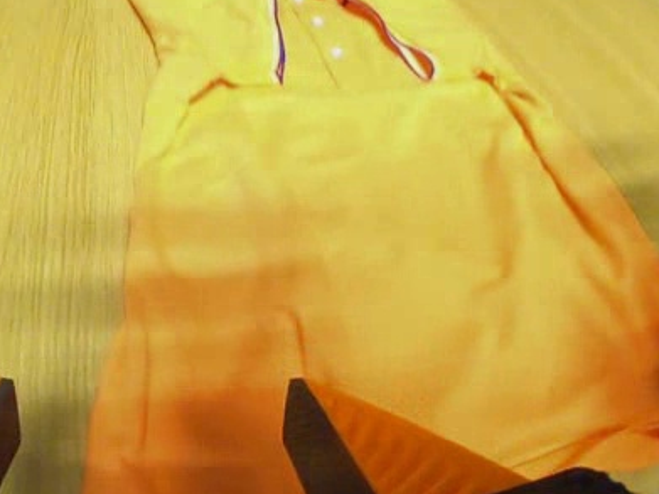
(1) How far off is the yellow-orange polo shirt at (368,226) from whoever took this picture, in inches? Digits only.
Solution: 12
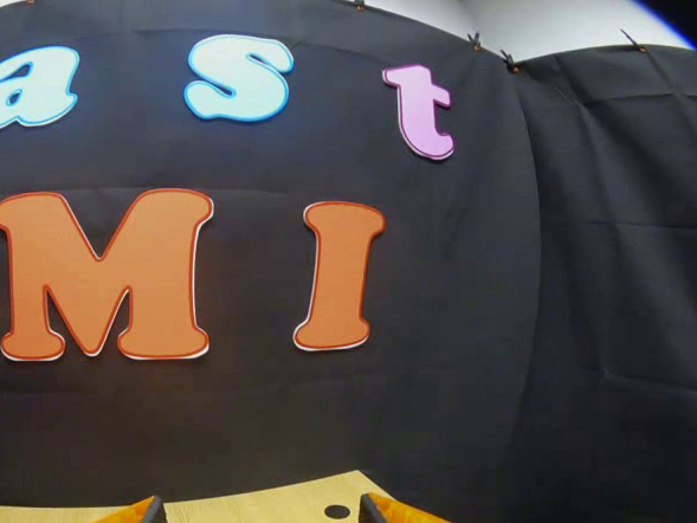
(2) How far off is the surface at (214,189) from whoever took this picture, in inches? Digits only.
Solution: 22
